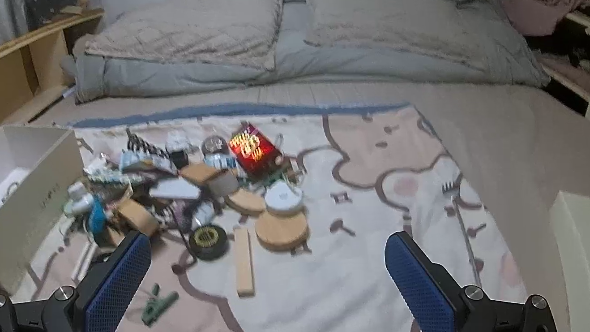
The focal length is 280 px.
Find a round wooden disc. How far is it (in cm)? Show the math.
Location: (278, 233)
Edges: (255, 231), (308, 232)
Size in pixels = sqrt((308 - 255)^2 + (232 - 231)^2) = 53 px
Physical size: about 6.5 cm
Depth = focal length * physical size / size in pixels = 280 * 6.5 / 53 = 34.3 cm
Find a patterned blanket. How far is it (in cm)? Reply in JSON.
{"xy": [328, 309], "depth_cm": 24.6}
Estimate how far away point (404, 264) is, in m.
0.087
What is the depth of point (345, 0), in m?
0.853
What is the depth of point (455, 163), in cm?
39.9
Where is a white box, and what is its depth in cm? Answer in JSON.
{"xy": [39, 162], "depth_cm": 32.8}
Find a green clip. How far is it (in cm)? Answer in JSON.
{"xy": [156, 305], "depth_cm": 24.7}
